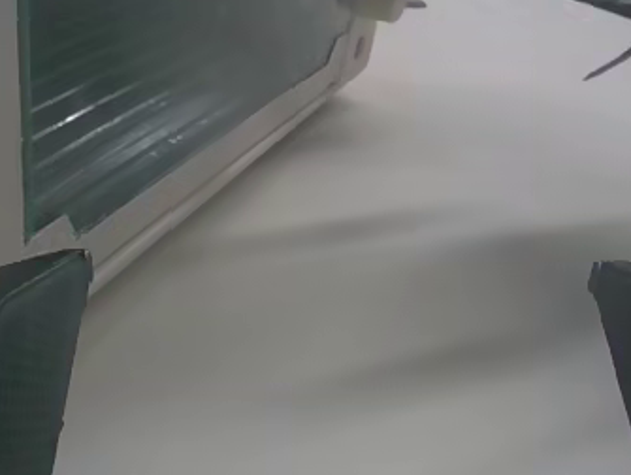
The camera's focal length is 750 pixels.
<question>the depth at the spot at pixel (189, 153)? No need to be exact.</question>
<answer>Approx. 278 mm</answer>
<question>the depth at the spot at pixel (34, 372)? No need to be exact.</question>
<answer>Approx. 79 mm</answer>
<question>the depth at the spot at pixel (379, 223)? No need to be exact.</question>
<answer>Approx. 343 mm</answer>
<question>the depth at the spot at pixel (306, 125)? No need to be exact.</question>
<answer>Approx. 398 mm</answer>
<question>the depth at the spot at pixel (270, 274)? No need to be exact.</question>
<answer>Approx. 299 mm</answer>
